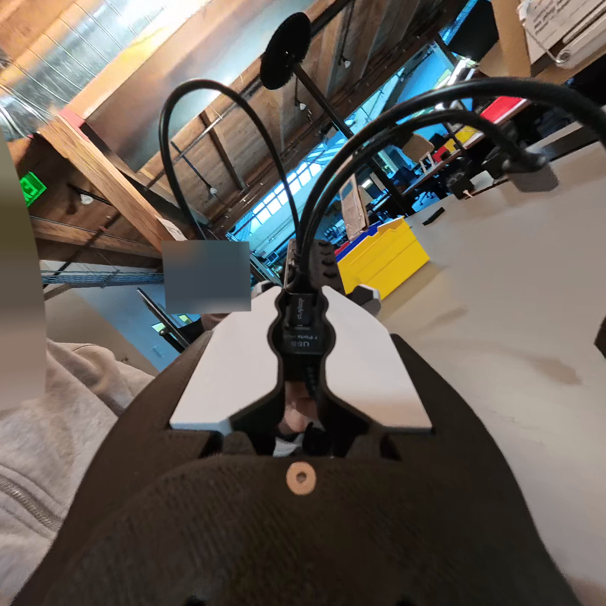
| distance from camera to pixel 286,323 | 13.1 centimeters |
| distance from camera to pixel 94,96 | 193.7 centimeters |
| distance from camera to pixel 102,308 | 391.3 centimeters |
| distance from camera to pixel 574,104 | 7.2 centimeters |
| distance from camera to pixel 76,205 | 333.6 centimeters |
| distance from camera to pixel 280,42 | 144.3 centimeters |
